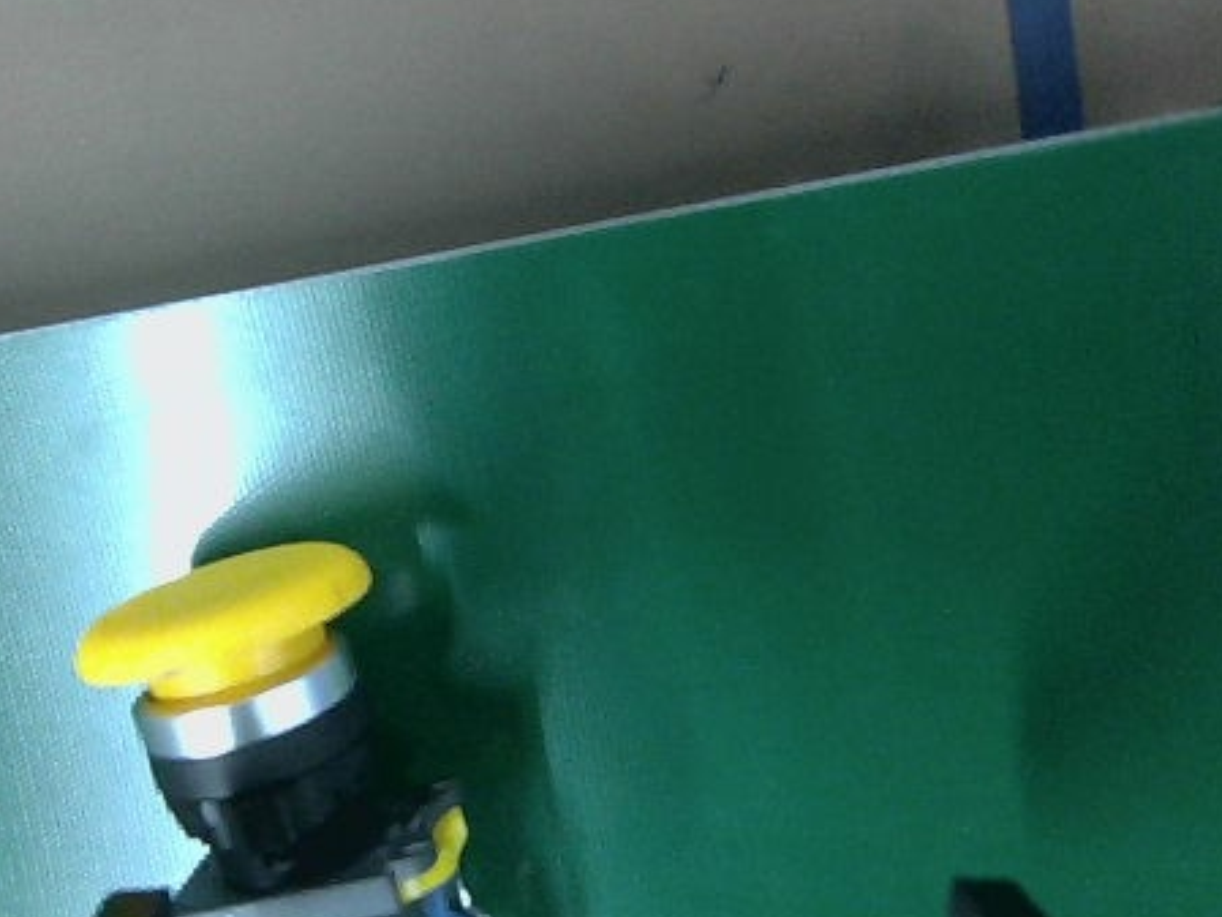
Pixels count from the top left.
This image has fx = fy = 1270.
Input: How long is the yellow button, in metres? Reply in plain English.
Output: Roughly 0.039 m.
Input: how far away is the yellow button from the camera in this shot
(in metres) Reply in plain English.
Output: Its depth is about 0.160 m.
